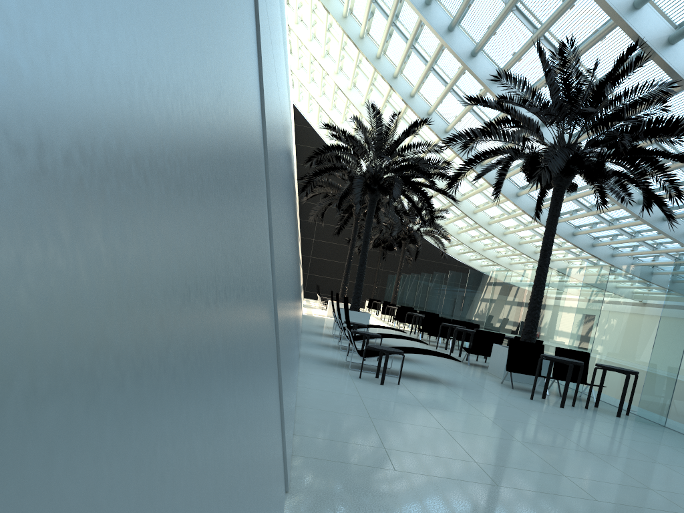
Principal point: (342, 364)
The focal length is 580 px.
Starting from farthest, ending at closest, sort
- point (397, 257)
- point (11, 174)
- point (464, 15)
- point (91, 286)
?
1. point (397, 257)
2. point (464, 15)
3. point (91, 286)
4. point (11, 174)

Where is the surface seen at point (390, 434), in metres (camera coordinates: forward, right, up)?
(5.59, 0.46, -0.67)

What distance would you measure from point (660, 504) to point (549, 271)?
10.7 m

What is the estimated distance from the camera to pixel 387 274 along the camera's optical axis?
4230cm

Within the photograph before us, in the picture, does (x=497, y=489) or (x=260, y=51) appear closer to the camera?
(x=260, y=51)

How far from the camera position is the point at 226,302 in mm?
1415

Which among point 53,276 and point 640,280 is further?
point 640,280

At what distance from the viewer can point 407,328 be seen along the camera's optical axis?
989 inches

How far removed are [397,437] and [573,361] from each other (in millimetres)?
5064

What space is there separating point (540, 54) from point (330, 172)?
316 inches

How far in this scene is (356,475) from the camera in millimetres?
4186

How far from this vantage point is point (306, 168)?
40.9 meters

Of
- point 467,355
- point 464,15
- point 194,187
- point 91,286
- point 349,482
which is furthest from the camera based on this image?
point 464,15

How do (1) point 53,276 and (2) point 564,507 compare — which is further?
(2) point 564,507

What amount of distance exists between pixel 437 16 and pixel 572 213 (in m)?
9.42

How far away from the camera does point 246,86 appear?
233cm

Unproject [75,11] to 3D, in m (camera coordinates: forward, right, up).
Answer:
(0.53, -0.24, 0.32)

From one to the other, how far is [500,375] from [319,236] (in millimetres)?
31309

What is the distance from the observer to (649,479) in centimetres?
560

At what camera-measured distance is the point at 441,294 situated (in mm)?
25882

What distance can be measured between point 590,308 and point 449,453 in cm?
803

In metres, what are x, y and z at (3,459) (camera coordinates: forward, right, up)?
(0.36, -0.21, -0.06)

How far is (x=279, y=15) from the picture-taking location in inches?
356
